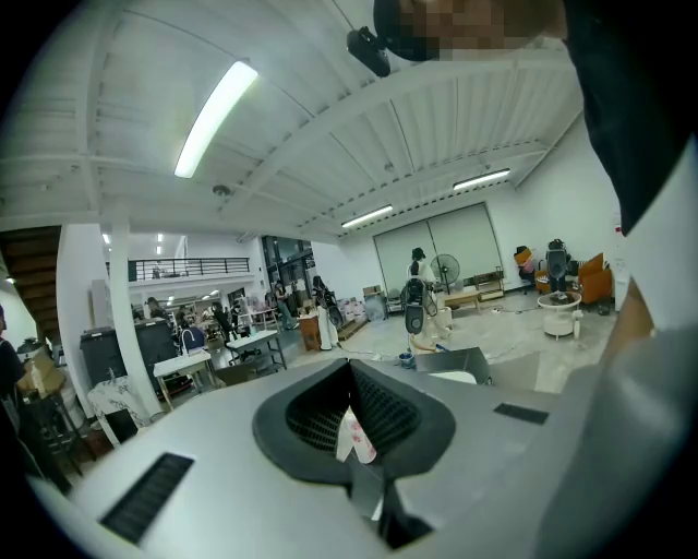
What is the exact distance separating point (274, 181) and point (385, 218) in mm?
3436

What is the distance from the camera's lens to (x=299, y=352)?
3.36 metres

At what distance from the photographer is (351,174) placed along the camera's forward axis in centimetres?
236.0

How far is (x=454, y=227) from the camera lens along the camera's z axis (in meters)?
4.09

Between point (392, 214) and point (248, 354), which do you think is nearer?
point (248, 354)

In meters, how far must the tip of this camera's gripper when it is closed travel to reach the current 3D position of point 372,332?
3.97

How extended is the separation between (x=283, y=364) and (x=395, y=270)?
12.646 ft

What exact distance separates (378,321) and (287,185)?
3993 millimetres

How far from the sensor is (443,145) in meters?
1.86

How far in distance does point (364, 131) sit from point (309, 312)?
11.480 feet

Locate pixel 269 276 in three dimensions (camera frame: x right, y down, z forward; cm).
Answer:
(-269.3, -9.5, 538.4)

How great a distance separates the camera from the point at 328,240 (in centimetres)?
480.4

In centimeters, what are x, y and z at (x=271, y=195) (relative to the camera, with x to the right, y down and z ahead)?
(-109.8, -119.3, 208.6)

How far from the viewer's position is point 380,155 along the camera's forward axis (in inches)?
79.45

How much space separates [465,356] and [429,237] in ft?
14.37

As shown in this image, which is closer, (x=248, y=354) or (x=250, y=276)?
(x=248, y=354)

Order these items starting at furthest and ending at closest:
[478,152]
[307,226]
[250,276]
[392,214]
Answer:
[250,276] > [392,214] > [307,226] > [478,152]

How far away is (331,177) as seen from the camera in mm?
2338

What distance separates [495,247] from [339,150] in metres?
4.66

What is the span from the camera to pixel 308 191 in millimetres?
2570

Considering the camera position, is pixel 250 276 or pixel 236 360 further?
pixel 250 276

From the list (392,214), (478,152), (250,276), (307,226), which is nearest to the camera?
(478,152)

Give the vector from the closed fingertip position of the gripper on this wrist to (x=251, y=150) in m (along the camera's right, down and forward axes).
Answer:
(-1.079, -1.490, 1.286)

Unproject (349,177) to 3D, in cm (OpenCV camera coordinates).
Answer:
(2.5, -166.2, 243.6)

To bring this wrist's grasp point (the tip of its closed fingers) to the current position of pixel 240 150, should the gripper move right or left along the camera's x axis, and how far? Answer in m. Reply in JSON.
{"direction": "left", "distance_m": 1.183}

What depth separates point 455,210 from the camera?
3.98 metres

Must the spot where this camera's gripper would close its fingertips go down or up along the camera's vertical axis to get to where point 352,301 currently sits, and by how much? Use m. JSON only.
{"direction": "down", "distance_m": 0.624}
